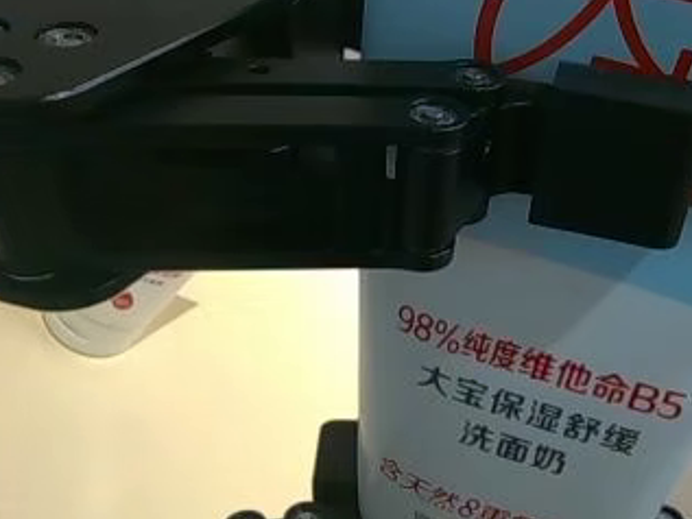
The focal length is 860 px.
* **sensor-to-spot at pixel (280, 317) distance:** 0.501 metres
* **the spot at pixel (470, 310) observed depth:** 0.114 metres
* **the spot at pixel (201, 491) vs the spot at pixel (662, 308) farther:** The spot at pixel (201, 491)
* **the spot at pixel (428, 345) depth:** 0.120 metres
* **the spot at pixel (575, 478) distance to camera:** 0.124 metres
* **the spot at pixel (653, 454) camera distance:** 0.120 metres
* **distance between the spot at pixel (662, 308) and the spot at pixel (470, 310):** 0.025 metres
